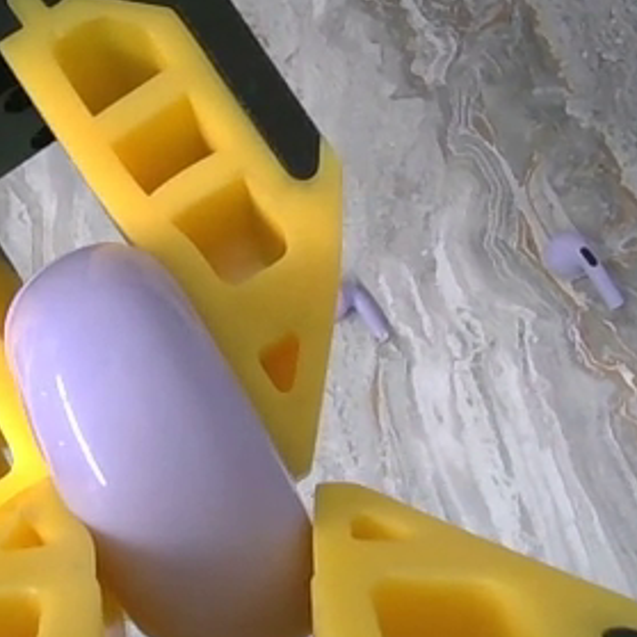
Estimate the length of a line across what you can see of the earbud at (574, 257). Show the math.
True size: about 2.6 cm
Edge pixels: (549, 242), (615, 284)
Size in the image = sqrt((615 - 549)^2 + (284 - 242)^2) = 78 px
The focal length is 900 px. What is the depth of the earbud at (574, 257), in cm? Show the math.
Distance = focal length * true size / size in the image = 900 * 2.6 / 78 = 30.0 cm
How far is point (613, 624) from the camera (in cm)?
6.3
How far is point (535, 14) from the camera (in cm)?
37.2
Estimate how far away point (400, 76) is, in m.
0.387
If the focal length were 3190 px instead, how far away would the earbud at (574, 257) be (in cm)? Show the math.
Distance = focal length * true size / size in the image = 3190 * 2.6 / 78 = 106.3 cm
